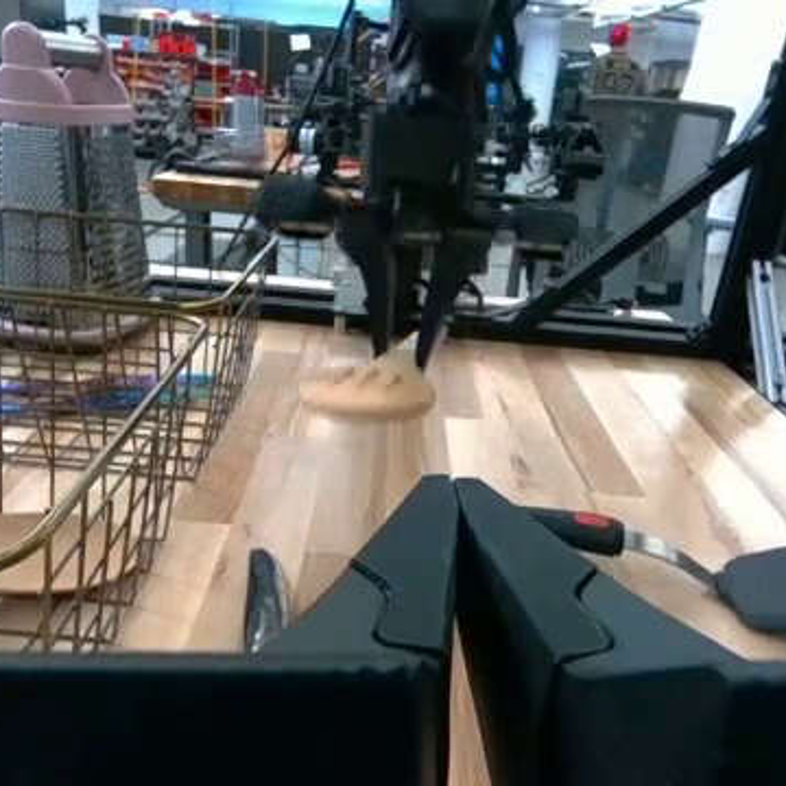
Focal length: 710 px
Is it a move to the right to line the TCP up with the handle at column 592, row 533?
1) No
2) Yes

2) Yes

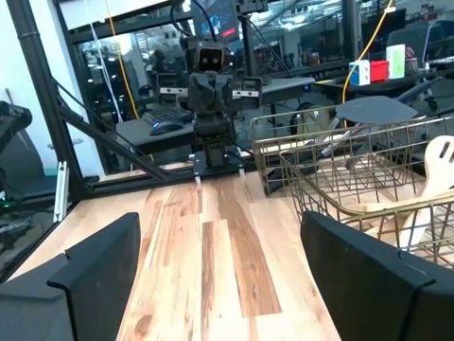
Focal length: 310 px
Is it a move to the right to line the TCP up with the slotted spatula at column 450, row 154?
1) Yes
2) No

1) Yes

